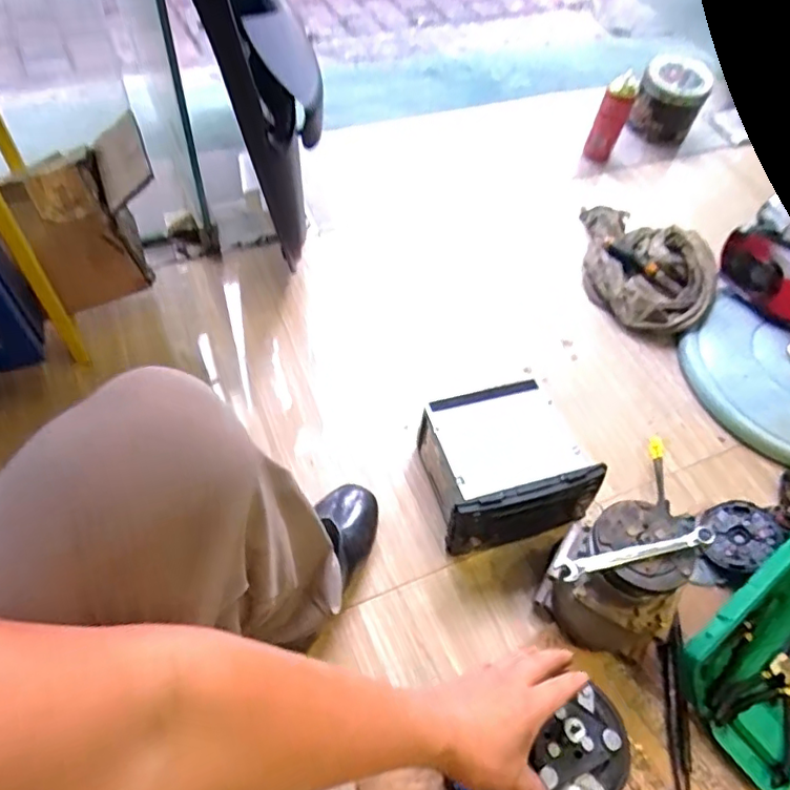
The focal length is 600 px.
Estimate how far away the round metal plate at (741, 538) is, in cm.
83.9
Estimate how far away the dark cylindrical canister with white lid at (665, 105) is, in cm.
147.6
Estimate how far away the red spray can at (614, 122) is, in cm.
139.4
